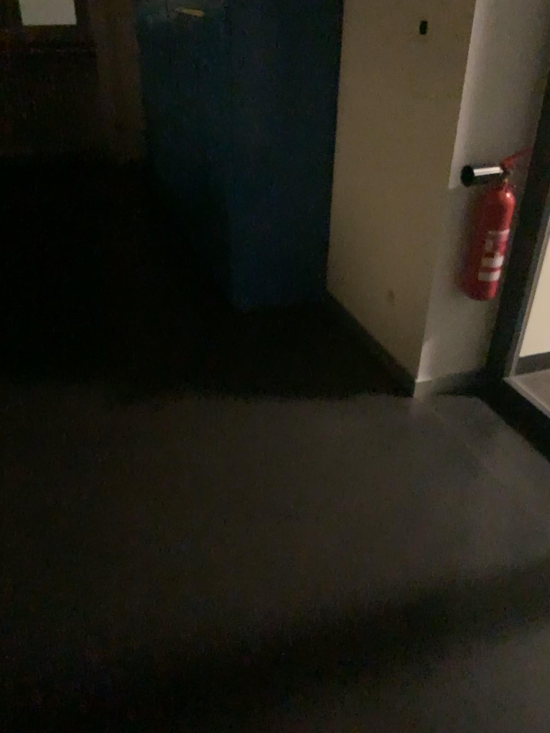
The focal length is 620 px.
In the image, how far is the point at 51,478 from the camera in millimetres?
2070

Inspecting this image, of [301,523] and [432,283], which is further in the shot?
[432,283]

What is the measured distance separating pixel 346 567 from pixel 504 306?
121cm

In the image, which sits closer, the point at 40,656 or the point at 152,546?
the point at 40,656

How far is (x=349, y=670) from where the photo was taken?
1.50 meters

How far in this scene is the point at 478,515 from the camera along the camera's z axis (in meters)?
1.93

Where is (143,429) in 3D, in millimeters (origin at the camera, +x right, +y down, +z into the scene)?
(-491, 267, 2311)

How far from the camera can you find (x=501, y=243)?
7.41 ft

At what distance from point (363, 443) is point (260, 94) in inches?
60.6

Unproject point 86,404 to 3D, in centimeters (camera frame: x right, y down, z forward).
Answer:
(-75, 18, 245)

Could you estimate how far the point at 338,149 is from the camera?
2.82 metres

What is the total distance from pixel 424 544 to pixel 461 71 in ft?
4.79

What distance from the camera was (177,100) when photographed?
334cm

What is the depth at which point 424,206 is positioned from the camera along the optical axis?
7.31 feet

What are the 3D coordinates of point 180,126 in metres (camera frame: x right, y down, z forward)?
(-0.51, -1.28, 3.38)

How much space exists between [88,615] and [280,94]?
2.17m

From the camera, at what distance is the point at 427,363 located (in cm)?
249

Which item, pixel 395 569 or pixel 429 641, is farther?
pixel 395 569

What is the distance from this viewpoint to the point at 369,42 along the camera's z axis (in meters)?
2.38

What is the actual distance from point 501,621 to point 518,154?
1510mm

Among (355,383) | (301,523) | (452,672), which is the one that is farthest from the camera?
(355,383)

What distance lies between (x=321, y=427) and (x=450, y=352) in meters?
0.63

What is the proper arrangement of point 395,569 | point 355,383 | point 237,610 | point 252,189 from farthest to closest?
point 252,189
point 355,383
point 395,569
point 237,610
